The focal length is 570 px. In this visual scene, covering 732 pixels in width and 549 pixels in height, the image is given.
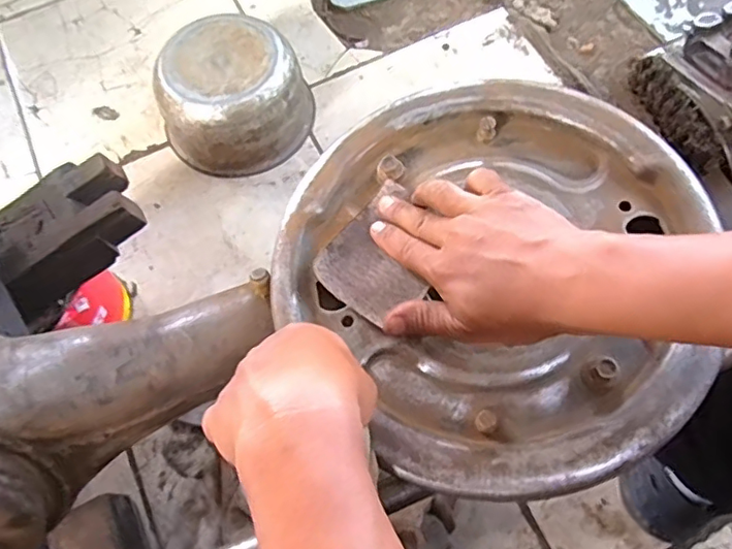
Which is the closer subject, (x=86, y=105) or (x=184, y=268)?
(x=184, y=268)

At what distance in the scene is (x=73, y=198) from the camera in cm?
61.6

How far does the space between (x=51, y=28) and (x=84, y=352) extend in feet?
2.78

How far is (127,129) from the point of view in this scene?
0.91 m

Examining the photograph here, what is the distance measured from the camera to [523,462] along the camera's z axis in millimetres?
343

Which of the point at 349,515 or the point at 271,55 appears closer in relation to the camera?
the point at 349,515

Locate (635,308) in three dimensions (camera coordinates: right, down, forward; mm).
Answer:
(136, 17, 290)

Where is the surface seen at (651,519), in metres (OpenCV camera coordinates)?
(0.306, 0.263, 0.615)

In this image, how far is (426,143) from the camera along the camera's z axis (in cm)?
45.2

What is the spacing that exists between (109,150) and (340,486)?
822 mm

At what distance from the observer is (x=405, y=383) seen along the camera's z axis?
0.39 m

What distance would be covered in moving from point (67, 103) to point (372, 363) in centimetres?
80.5

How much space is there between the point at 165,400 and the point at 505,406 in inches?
9.55

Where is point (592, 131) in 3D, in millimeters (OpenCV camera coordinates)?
(167, -105, 423)

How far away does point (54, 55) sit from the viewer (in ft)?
3.20

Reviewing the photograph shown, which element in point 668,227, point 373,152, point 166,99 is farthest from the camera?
point 166,99

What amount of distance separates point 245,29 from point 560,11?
52.6cm

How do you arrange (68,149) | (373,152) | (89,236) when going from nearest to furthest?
(373,152)
(89,236)
(68,149)

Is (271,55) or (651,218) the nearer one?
(651,218)

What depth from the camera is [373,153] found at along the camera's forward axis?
44.9 cm

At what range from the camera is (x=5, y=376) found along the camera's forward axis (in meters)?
0.39

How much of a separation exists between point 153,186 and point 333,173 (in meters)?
0.52

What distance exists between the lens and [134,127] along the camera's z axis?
0.91 metres
